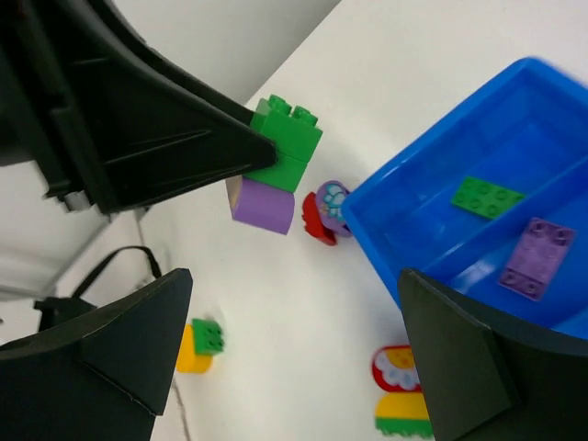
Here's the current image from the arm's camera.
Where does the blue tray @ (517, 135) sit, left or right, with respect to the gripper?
right
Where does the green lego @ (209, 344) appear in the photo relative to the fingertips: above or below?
Below
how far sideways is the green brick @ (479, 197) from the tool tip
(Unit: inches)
right by 6.8
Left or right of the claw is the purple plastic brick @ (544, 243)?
right
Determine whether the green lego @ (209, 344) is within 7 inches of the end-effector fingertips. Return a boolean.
False
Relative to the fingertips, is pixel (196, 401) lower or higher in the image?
Lower
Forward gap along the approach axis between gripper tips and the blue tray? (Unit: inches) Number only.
8.2
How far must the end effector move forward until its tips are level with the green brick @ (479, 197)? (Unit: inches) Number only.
6.2
